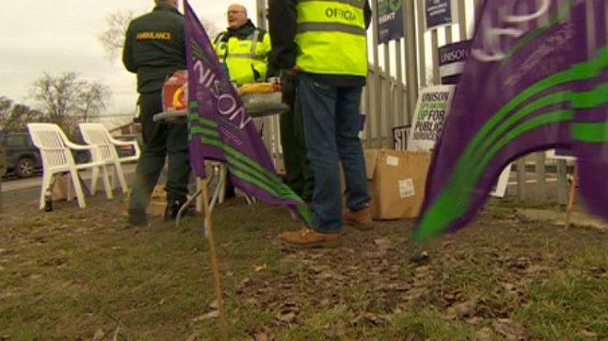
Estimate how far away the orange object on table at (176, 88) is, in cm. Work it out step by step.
Edges: (175, 71), (175, 111)
Physical size ≈ 31.5 cm
Apparent size = 111 - 71 = 40 px
Focal length ≈ 560 px
Distance from the camera = focal length · physical size / apparent size = 560 · 31.5 / 40 = 441.0 cm
